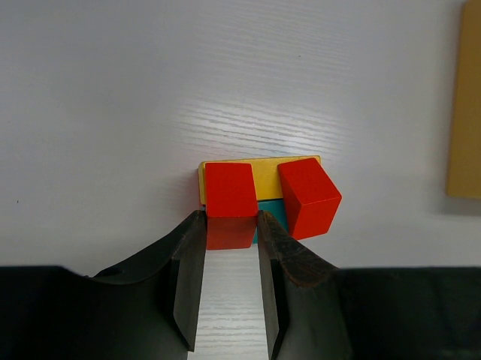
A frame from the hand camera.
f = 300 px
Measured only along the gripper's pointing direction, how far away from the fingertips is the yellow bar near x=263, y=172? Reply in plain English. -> Looks like 0.035 meters.
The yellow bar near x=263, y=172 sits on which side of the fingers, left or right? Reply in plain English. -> I'm going with right.
